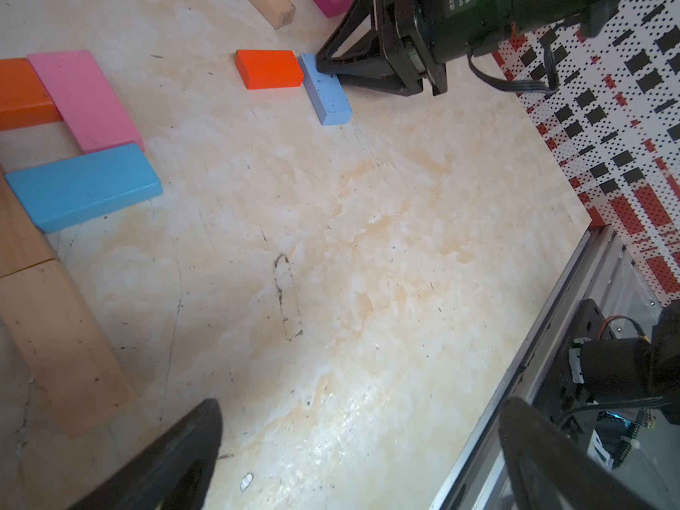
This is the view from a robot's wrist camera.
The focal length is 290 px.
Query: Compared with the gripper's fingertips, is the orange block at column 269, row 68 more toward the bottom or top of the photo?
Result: top
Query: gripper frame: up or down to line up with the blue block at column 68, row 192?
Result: up
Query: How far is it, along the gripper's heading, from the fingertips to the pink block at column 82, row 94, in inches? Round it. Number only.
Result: 5
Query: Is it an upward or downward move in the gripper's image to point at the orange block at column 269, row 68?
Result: up
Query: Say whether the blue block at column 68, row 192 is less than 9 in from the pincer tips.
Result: yes
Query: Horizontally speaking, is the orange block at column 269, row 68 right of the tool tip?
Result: no
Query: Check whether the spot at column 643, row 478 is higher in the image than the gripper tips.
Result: no
